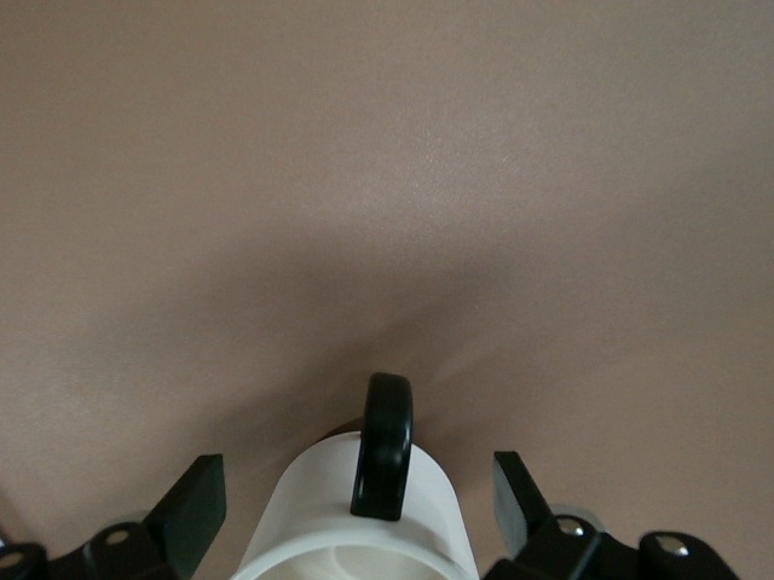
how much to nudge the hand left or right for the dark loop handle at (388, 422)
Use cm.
right 1.0 cm
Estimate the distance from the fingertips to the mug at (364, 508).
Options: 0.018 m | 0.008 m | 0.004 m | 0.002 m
0.018 m
